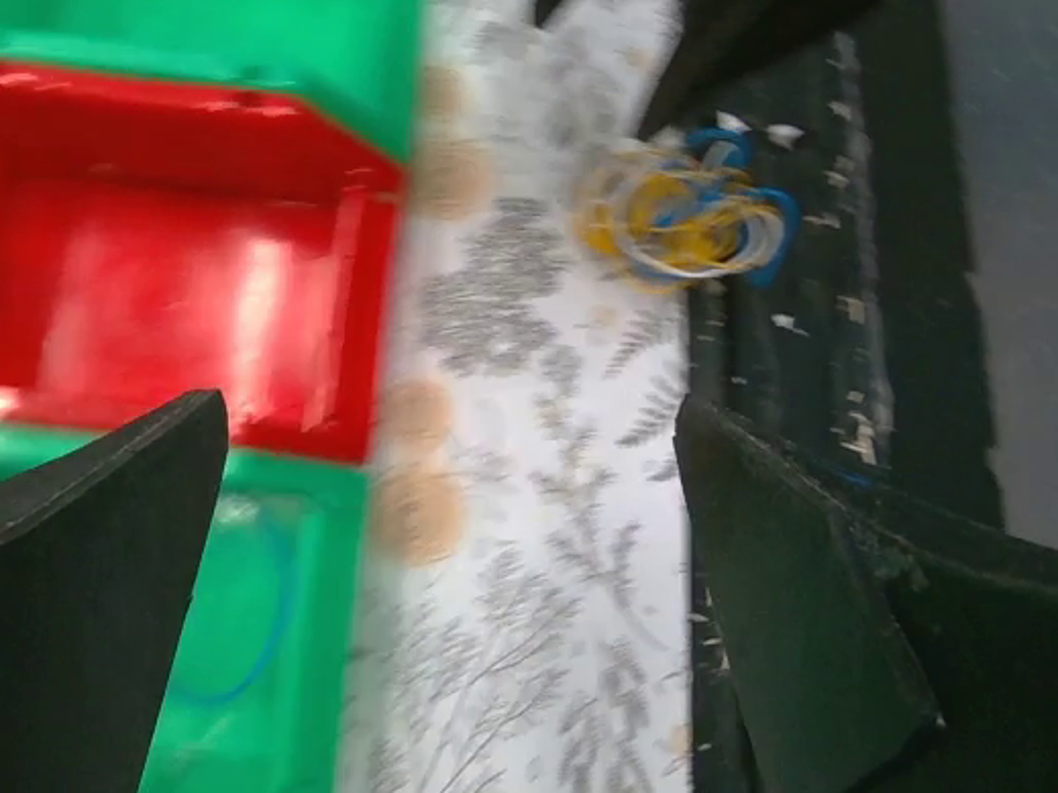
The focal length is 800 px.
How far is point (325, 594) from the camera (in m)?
0.276
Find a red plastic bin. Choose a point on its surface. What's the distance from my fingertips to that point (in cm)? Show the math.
Where the fingertips would meet: at (451, 414), depth ~ 14.9 cm
Red plastic bin: at (74, 247), depth ~ 33.3 cm
Ahead = object depth - fingertip depth = 33.3 - 14.9 = 18.4 cm
Right of the fingertips ~ -16.0 cm
Down from the fingertips ~ -4.7 cm
Straight-line distance = sqrt(ahead**2 + right**2 + down**2) = sqrt(18.4**2 + (-16.0)**2 + (-4.7)**2) = 24.8 cm
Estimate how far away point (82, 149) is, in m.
0.312
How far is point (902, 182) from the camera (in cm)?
37.9
